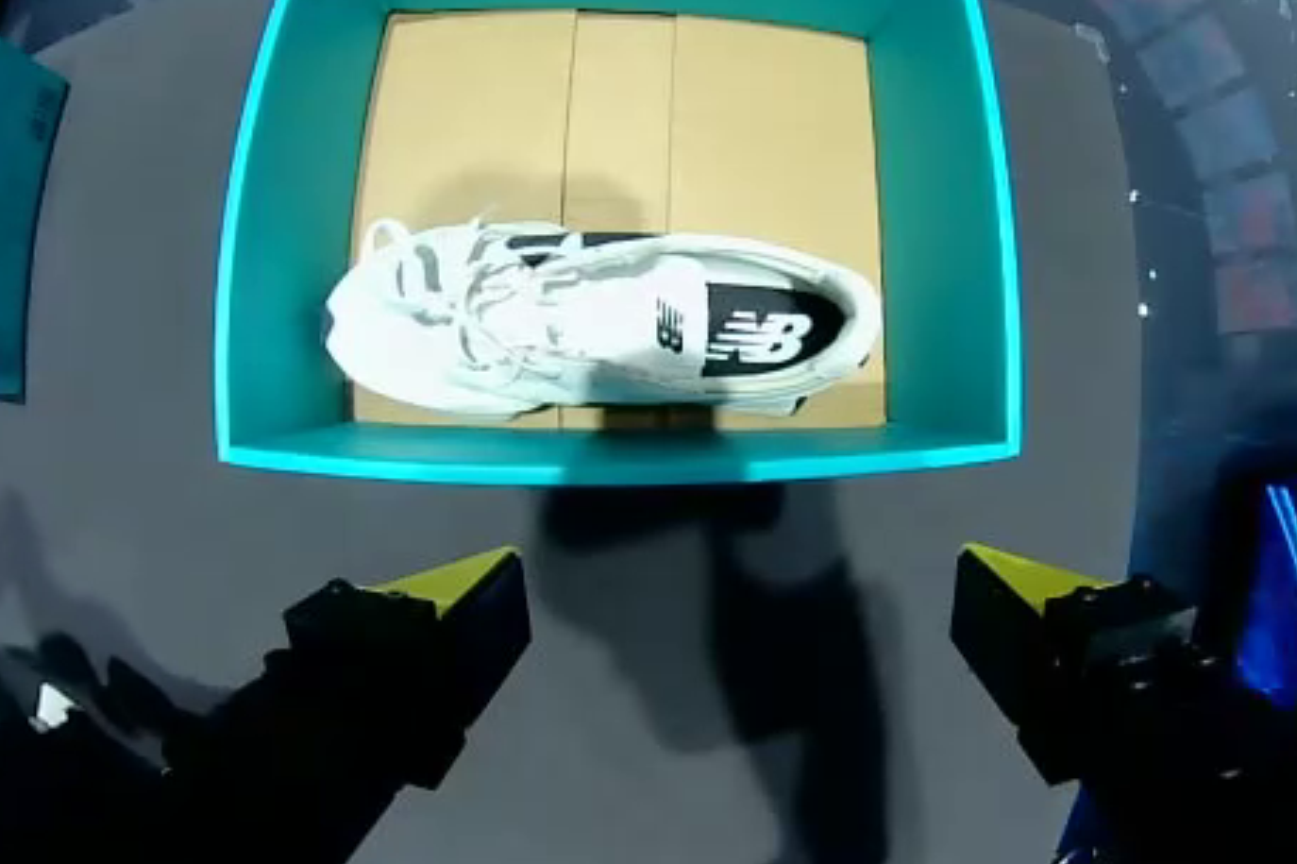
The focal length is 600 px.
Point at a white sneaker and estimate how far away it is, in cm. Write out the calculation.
Pixel: (491, 321)
Opposite edges: (600, 403), (607, 236)
Span in pixels = √((607 - 600)² + (403 - 236)²) = 167 px
Actual span ≈ 7.7 cm
Distance = focal length · actual span / span in pixels = 600 · 7.7 / 167 = 27.7 cm
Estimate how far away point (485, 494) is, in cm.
34.0
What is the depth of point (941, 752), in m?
0.399
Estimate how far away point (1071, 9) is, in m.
0.504
